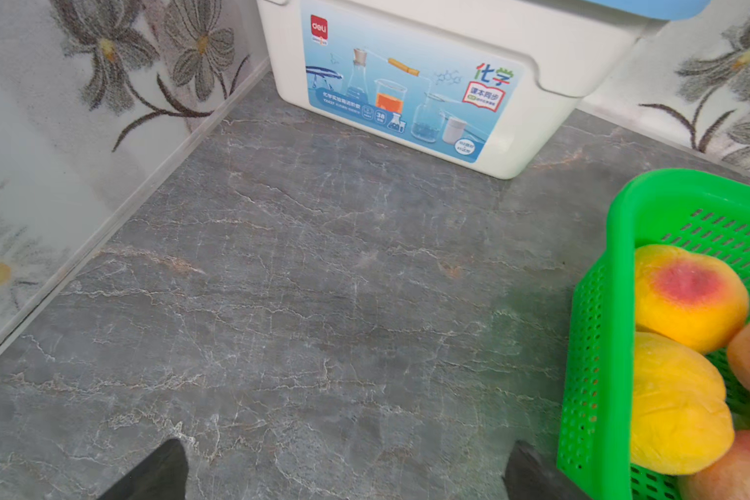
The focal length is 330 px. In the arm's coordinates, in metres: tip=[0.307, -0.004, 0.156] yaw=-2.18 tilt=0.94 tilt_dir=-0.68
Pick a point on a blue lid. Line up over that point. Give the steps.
Blue lid: pixel (636, 0)
Spot straight below the gripper: (322, 453)
Offset right in the image ≈ 0.156 m
Offset up in the image ≈ 0.199 m
Image right, in the arm's axes = (cos(yaw), sin(yaw)) = (cos(-2.18), sin(-2.18)) = (-0.572, -0.820)
Image up, in the arm's axes = (-sin(yaw), cos(yaw)) = (0.820, -0.572)
Move = offset right * image right + offset up * image up = 0.156 * (-0.572, -0.820) + 0.199 * (0.820, -0.572) = (0.074, -0.242) m
Target = tip + move = (0.307, -0.004) + (0.074, -0.242) = (0.381, -0.246) m
Distance to move = sqrt(0.074^2 + (-0.242)^2) = 0.253 m
Lined up already (within 0.02 m)? 0.253 >= 0.02, so no
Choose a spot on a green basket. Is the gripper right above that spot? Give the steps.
Green basket: pixel (688, 209)
Spot straight below the gripper: (322, 453)
Offset right in the image ≈ 0.255 m
Offset up in the image ≈ 0.143 m
Image right, in the arm's axes = (cos(yaw), sin(yaw)) = (cos(-2.18), sin(-2.18)) = (-0.572, -0.820)
Image up, in the arm's axes = (-sin(yaw), cos(yaw)) = (0.820, -0.572)
Move = offset right * image right + offset up * image up = 0.255 * (-0.572, -0.820) + 0.143 * (0.820, -0.572) = (-0.029, -0.291) m
Target = tip + move = (0.307, -0.004) + (-0.029, -0.291) = (0.278, -0.295) m
Distance to move = sqrt((-0.029)^2 + (-0.291)^2) = 0.292 m
Lined up (within 0.02 m)? 0.292 >= 0.02, so no
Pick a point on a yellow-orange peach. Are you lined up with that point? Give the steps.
Yellow-orange peach: pixel (692, 297)
Spot straight below the gripper: (322, 453)
Offset right in the image ≈ 0.232 m
Offset up in the image ≈ 0.081 m
Image right, in the arm's axes = (cos(yaw), sin(yaw)) = (cos(-2.18), sin(-2.18)) = (-0.572, -0.820)
Image up, in the arm's axes = (-sin(yaw), cos(yaw)) = (0.820, -0.572)
Move = offset right * image right + offset up * image up = 0.232 * (-0.572, -0.820) + 0.081 * (0.820, -0.572) = (-0.066, -0.237) m
Target = tip + move = (0.307, -0.004) + (-0.066, -0.237) = (0.241, -0.241) m
Distance to move = sqrt((-0.066)^2 + (-0.237)^2) = 0.246 m
Lined up (within 0.02 m)? 0.246 >= 0.02, so no
